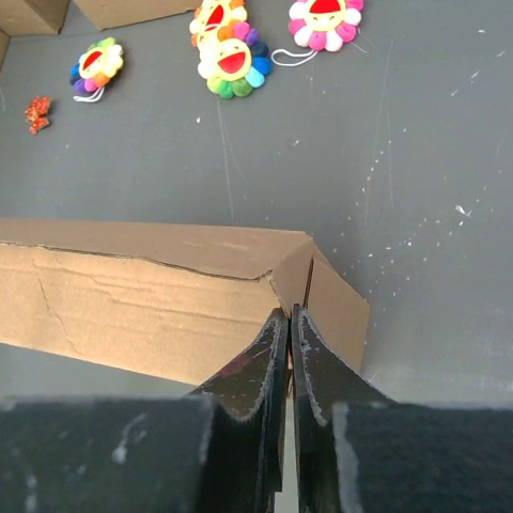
- What lateral offset do the fingertips have to make up to be aligned with the cardboard seen at (156, 299)? A rough figure will do. Answer in a sentence.
- The left/right displacement of the cardboard seen at (156, 299) relative to the tool tip is 62 millimeters to the left.
- Approach-axis distance from fingertips to the cardboard seen at (156, 299), please. A rough figure will do. Answer in a sentence.
- The fingertips would come level with the cardboard seen at (156, 299) after a forward move of 28 millimeters.
